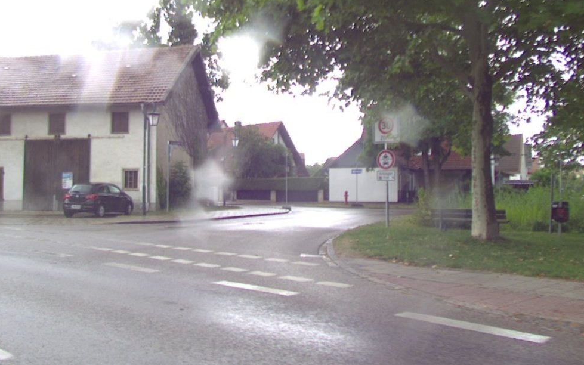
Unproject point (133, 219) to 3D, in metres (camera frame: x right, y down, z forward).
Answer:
(-6.33, 1.45, 23.23)

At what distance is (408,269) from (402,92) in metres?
4.17

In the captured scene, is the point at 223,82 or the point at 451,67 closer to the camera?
the point at 451,67

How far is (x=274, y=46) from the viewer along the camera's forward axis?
14.5 meters

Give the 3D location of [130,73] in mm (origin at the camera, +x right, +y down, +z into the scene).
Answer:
(-8708, -5713, 31194)

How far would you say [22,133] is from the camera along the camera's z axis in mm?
29214

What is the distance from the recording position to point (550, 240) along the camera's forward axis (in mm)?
14937

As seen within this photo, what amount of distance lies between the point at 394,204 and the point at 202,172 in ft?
54.2

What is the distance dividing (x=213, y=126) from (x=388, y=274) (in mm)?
30943

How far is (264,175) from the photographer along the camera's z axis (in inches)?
2189

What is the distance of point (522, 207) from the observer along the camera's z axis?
23.1 m

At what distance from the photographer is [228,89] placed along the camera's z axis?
43.5 m

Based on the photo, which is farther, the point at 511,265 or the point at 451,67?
the point at 451,67

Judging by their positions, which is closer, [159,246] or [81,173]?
[159,246]

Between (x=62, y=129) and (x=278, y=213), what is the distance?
11.8 metres

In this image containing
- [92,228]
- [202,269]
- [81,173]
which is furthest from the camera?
[81,173]

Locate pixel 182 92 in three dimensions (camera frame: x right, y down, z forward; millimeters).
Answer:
(-6162, -4899, 32787)

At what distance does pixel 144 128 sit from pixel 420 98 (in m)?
15.3

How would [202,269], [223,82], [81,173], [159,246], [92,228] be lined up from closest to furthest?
[202,269] → [159,246] → [92,228] → [81,173] → [223,82]

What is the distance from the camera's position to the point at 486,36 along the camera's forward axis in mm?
12509

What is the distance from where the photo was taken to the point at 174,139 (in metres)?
31.3

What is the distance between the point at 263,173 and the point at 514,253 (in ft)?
134

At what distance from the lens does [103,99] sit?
2826 centimetres
